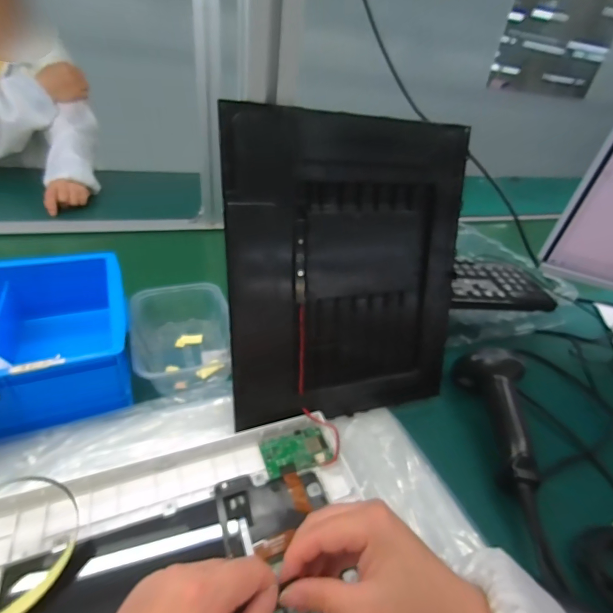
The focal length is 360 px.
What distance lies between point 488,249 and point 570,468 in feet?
1.482

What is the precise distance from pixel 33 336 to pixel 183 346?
176 millimetres

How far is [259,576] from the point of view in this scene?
19.4cm

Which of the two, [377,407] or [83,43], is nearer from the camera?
[377,407]

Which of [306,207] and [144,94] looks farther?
[144,94]

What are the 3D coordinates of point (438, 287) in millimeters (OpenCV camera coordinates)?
(142, -20, 388)

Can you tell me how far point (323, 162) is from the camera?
0.306 m

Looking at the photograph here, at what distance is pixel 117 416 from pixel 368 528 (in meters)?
0.257

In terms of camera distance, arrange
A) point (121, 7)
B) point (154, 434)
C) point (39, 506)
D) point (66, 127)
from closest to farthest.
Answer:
point (39, 506) < point (154, 434) < point (66, 127) < point (121, 7)

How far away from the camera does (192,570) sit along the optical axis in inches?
7.28

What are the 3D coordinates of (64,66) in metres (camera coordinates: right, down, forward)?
(-0.574, -0.569, 0.853)

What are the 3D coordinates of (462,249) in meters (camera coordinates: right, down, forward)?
(0.338, -0.125, 0.781)

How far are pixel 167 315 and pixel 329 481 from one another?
299 mm

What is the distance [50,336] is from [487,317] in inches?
24.60

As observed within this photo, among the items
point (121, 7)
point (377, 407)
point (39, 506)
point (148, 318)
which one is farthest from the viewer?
point (121, 7)

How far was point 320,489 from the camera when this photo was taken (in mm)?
316

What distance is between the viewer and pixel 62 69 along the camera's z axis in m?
0.847

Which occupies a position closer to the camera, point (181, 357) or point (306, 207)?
point (306, 207)

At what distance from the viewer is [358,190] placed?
32.8cm

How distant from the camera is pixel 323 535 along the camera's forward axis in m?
0.206

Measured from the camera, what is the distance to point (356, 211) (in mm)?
335

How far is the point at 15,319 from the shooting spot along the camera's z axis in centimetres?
43.1

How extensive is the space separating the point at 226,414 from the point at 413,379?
209 mm
